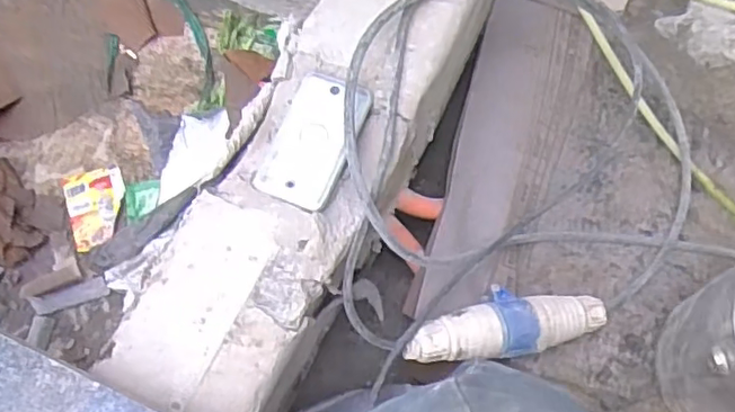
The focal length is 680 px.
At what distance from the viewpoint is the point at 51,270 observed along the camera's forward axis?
0.70 metres

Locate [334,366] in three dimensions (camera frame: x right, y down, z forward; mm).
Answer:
(-33, 158, 670)

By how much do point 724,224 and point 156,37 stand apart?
0.68m

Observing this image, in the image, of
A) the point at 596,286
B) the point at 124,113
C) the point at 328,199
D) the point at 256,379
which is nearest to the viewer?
the point at 256,379

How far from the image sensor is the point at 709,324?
55.2 centimetres

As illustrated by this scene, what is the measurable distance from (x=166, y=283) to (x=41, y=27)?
0.50 m

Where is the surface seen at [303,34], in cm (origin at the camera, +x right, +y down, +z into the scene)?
(-5.2, -14.1, 56.1)

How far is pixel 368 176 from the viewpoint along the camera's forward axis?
53.0 centimetres

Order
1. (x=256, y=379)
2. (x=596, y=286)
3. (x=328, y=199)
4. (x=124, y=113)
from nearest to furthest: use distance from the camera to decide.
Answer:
(x=256, y=379), (x=328, y=199), (x=596, y=286), (x=124, y=113)

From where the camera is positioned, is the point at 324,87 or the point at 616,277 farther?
the point at 616,277

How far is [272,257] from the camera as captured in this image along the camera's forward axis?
19.44 inches

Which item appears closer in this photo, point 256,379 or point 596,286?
point 256,379

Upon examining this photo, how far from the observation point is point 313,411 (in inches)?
24.01

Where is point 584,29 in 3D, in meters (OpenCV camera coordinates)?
(0.245, -0.199, 0.769)

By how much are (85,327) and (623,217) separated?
56.9 centimetres

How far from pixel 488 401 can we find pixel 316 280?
0.662ft

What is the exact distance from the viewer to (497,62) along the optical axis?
2.395 feet

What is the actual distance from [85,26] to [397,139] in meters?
0.49

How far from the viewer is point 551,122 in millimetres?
725

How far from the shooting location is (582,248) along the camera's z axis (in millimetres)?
700

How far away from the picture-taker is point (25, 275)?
0.72m

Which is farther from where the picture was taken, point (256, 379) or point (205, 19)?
point (205, 19)

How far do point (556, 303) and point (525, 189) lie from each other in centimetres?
12.5
